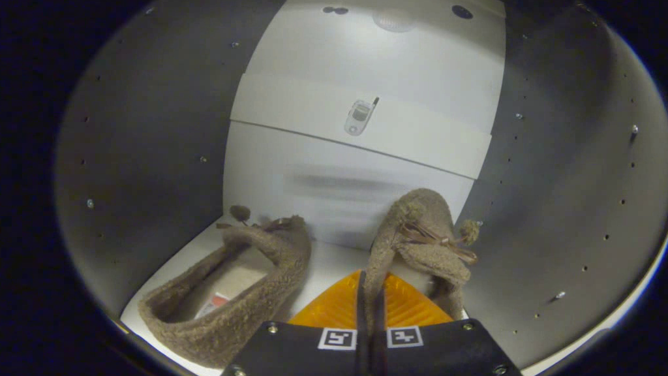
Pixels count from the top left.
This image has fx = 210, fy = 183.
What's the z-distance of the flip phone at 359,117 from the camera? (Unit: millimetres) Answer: 247
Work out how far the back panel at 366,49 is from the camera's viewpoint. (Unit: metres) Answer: 0.219
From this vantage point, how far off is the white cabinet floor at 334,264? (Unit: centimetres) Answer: 26.1
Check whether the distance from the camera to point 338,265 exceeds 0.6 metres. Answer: nope
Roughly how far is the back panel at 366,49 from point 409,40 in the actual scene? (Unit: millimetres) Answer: 61
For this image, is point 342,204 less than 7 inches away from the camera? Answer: nope
